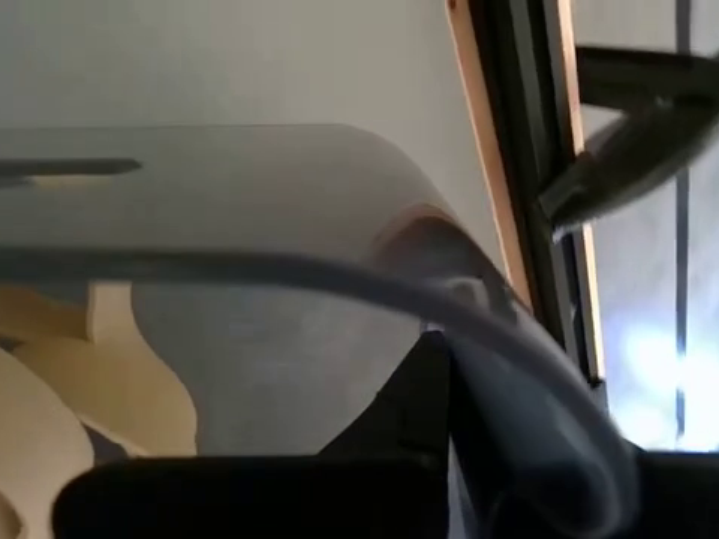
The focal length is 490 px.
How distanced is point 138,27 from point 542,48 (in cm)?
12.3

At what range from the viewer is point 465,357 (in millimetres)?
88

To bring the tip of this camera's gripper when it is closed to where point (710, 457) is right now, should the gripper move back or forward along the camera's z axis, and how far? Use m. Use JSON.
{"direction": "back", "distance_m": 0.073}

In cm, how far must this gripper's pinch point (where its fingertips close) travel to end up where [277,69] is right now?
9.4

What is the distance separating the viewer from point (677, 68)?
18.8cm

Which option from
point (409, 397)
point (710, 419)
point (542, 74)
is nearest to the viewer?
point (409, 397)

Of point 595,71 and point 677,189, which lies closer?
point 595,71

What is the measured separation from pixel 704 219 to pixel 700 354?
0.919 meters

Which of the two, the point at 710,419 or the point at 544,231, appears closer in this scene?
the point at 544,231

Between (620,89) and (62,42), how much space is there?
192 mm

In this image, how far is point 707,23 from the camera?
148.0cm

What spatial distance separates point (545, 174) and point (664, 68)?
7.3 centimetres

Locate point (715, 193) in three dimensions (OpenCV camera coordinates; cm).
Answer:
(148.2, -31.6, 189.7)

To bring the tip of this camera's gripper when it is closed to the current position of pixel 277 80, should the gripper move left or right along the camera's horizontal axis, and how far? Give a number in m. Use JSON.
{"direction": "left", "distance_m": 0.044}

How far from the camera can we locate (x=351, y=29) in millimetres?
145

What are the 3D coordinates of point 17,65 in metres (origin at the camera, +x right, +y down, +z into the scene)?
(-0.076, -0.046, 0.116)

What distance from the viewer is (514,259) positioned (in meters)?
0.212

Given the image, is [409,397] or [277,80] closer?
[409,397]

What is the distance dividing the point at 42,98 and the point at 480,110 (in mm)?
131

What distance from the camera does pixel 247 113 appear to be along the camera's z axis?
5.60 inches

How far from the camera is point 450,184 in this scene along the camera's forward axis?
7.25 inches

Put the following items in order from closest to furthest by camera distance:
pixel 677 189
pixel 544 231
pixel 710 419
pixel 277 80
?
pixel 277 80
pixel 544 231
pixel 677 189
pixel 710 419

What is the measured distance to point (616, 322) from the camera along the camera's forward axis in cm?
189.9

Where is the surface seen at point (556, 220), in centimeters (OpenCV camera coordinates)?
(7.5, -1.8, 17.9)

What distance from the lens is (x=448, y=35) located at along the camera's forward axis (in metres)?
0.161

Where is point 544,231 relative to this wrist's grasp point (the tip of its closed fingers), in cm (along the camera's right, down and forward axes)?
(5.2, -3.4, 7.8)

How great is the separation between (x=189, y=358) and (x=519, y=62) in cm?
14.7
